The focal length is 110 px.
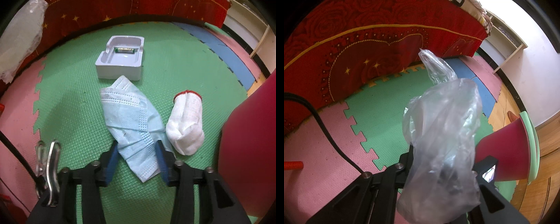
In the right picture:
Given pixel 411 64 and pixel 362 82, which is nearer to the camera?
pixel 362 82

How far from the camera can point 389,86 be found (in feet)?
1.213

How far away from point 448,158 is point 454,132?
0.020 m

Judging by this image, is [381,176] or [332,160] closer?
[381,176]

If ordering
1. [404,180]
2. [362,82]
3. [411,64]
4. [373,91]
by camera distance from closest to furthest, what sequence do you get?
[404,180]
[362,82]
[373,91]
[411,64]

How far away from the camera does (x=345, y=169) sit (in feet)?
0.682

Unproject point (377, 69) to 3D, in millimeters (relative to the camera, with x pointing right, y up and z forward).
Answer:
(-133, 159, 307)

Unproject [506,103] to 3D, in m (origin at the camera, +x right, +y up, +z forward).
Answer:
(1.036, 0.169, 0.889)

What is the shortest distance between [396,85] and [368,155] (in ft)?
0.865

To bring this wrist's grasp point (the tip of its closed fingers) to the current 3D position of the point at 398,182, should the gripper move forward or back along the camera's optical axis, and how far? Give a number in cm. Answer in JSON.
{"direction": "back", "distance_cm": 6.7}

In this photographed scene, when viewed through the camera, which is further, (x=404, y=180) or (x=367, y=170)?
(x=367, y=170)

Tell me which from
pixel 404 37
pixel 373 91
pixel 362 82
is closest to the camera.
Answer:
pixel 404 37

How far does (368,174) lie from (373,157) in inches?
8.50

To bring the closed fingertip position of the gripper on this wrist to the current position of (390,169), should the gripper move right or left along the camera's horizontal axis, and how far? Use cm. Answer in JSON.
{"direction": "left", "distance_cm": 2.1}

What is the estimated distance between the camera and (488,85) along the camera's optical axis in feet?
2.556

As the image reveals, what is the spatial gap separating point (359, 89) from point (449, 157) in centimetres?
36.0

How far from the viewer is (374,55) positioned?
0.807ft

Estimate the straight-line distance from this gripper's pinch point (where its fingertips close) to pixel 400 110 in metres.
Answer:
0.228

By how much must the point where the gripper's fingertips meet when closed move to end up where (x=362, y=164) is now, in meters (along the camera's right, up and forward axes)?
(-0.146, -0.089, 0.102)

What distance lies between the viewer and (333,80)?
202 mm

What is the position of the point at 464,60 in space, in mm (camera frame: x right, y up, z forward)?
(419, 514, 783)

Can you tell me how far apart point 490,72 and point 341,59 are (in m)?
1.551

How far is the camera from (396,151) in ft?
0.931

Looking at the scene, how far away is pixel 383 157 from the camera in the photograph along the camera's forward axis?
0.264 m

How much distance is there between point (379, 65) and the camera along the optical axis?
0.970 ft

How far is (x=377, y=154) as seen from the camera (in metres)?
0.262

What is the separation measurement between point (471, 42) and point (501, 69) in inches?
48.13
